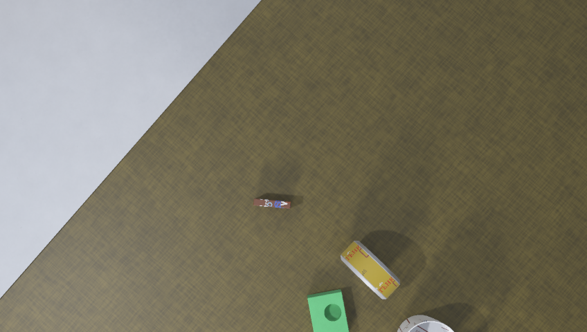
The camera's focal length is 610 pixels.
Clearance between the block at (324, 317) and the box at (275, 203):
5 inches
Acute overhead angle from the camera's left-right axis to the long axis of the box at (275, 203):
5°
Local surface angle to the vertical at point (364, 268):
72°
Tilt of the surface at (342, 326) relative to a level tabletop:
0°
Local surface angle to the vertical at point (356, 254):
41°
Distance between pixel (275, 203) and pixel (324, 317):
7 inches
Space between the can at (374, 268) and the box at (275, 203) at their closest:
4 inches
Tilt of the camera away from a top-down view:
3°
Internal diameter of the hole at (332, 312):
1 inch
